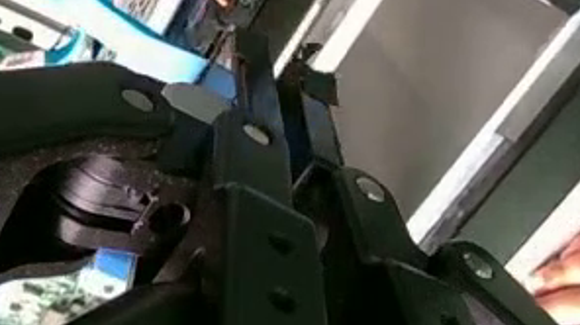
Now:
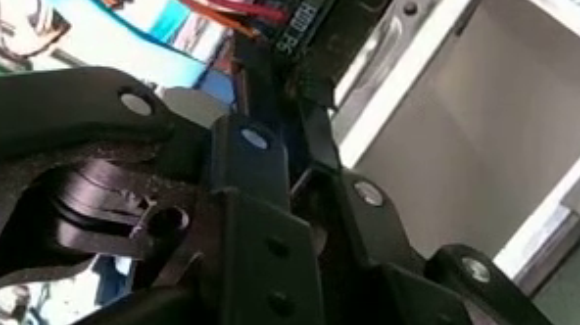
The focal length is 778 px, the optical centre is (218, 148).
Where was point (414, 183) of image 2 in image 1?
[350, 110]
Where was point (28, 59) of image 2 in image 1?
out of view
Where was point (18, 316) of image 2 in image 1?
out of view
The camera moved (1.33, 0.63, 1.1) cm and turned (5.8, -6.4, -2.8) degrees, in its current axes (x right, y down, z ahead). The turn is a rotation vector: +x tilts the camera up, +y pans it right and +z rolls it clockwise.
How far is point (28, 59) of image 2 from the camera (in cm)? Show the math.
In image 1: out of view, so can't triangulate
Depth by eye ≈ 31.5 cm
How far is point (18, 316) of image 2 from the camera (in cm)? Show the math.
In image 1: out of view, so can't triangulate
Depth by eye ≈ 36.4 cm
